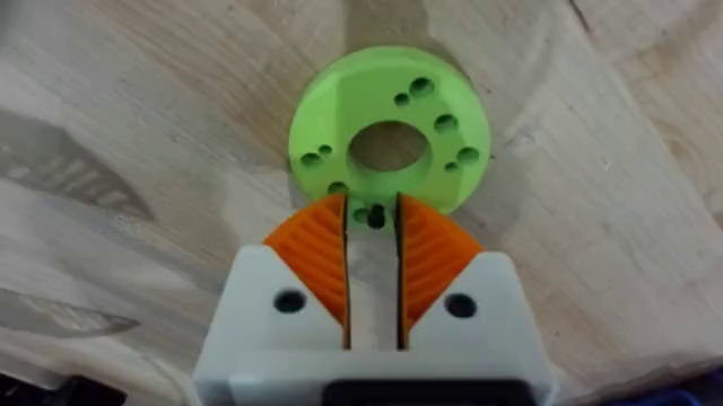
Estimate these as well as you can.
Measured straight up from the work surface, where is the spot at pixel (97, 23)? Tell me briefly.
It's 0 millimeters up.

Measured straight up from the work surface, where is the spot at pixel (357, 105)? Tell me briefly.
Its height is 21 millimeters.

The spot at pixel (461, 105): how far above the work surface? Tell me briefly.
It's 20 millimeters up.

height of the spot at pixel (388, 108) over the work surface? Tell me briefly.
Its height is 20 millimeters.

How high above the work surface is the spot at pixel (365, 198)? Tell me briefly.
It's 19 millimeters up.

